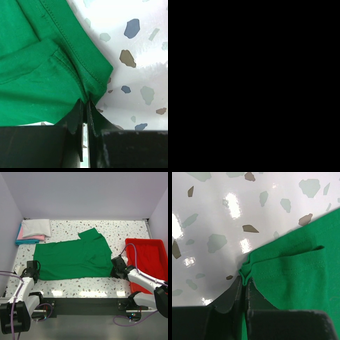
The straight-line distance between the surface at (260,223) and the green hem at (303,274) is 0.080 metres.
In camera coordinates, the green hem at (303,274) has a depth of 0.167 metres.
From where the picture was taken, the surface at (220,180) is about 0.128 metres away.
